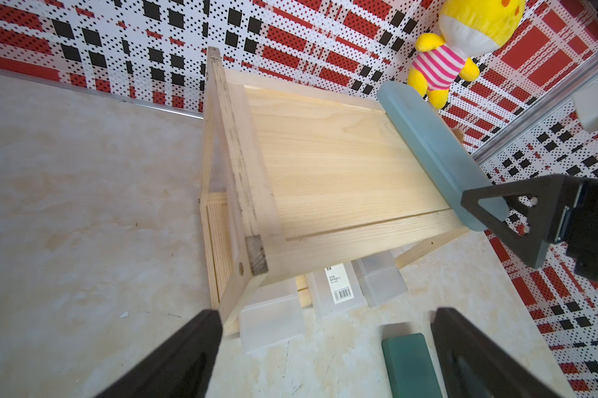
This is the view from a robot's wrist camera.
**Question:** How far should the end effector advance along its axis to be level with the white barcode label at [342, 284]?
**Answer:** 0.177 meters

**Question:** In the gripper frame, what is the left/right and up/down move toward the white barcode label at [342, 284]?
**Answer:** Right 0.023 meters, down 0.176 meters

